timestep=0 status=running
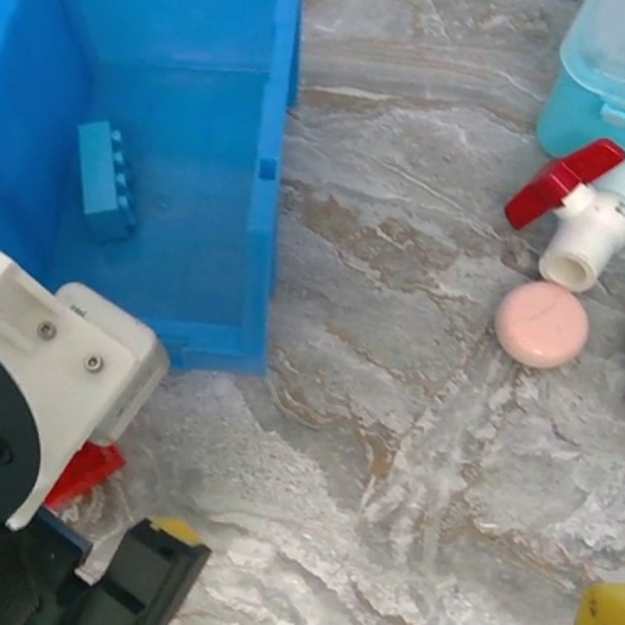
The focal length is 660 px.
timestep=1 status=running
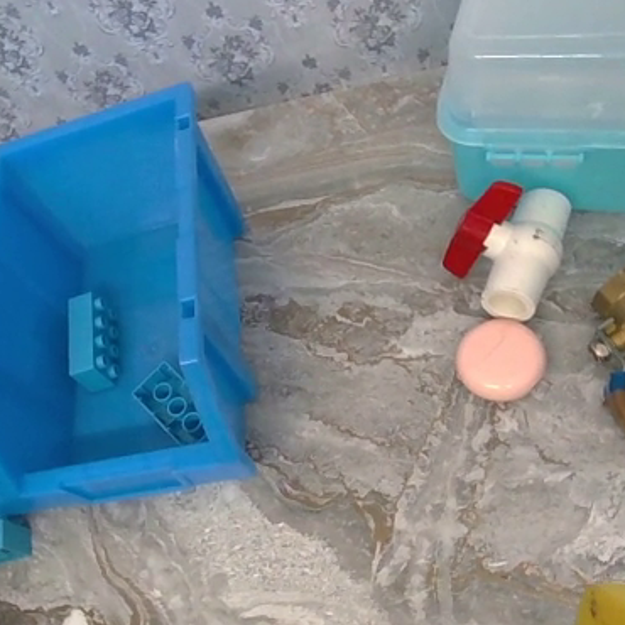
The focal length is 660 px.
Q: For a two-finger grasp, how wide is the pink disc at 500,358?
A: ~4.8 cm
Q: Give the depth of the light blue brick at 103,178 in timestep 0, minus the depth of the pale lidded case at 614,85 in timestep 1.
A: 5.7 cm
